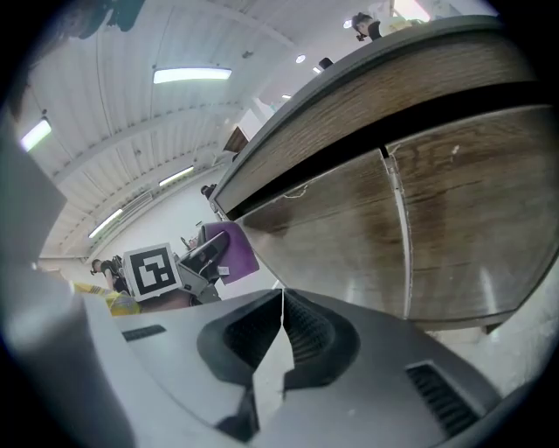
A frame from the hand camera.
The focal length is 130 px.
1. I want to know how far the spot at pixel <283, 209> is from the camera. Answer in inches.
9.3 in
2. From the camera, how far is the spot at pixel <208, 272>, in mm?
220 mm
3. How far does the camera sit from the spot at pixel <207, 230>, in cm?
24.0 cm
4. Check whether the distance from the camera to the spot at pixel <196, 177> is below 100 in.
No
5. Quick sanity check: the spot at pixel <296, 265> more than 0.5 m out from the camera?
No
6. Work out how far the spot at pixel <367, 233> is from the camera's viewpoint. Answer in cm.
17.5 cm
